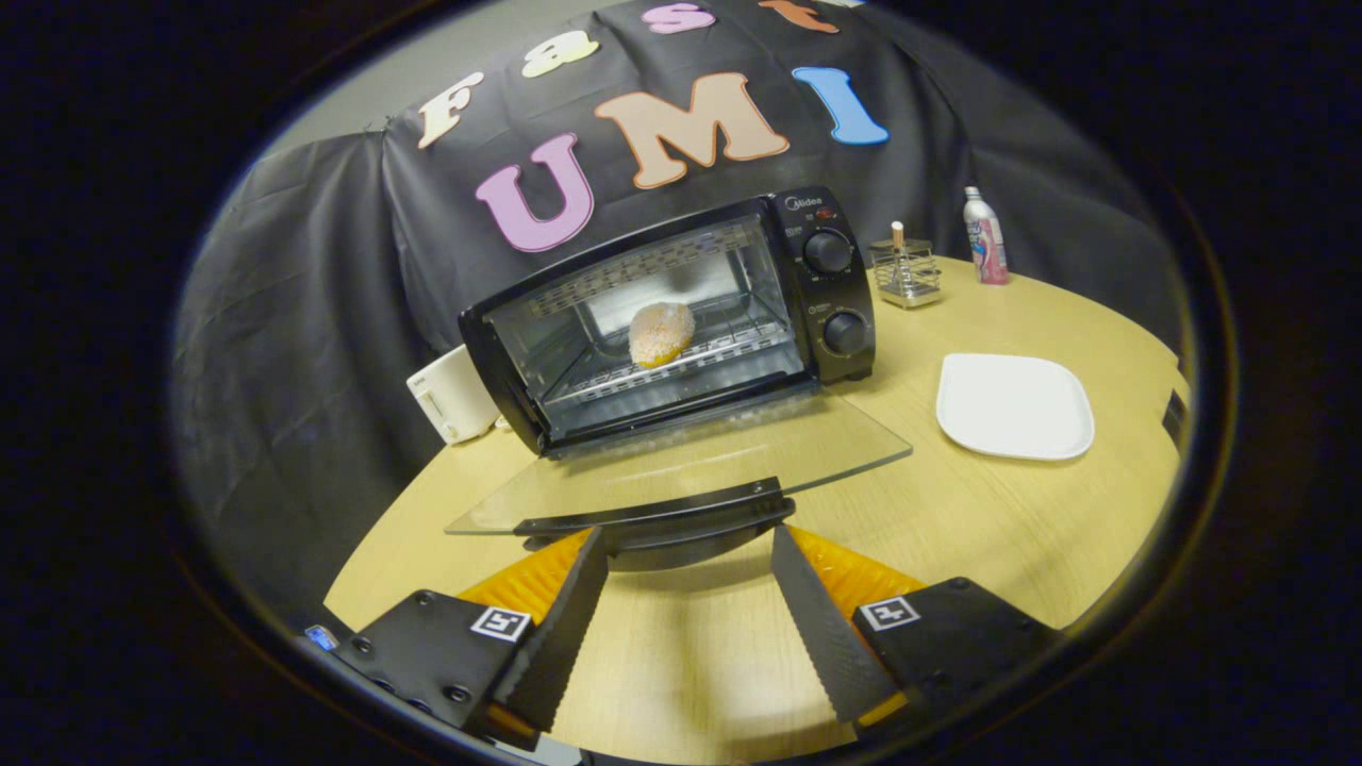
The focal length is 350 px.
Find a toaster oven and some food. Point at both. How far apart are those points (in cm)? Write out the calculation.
Toaster oven: at (796, 310), depth ~ 25.7 cm
Food: at (664, 320), depth ~ 30.0 cm
Offset across the image ~ 10.6 cm
Depth offset = 30.0 - 25.7 = 4.3 cm
Straight-line distance = sqrt(offset across the image**2 + depth offset**2) = sqrt(10.6**2 + 4.3**2) = 11.4 cm
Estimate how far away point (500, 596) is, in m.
0.08
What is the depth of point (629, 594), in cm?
17.9
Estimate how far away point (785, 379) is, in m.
0.29
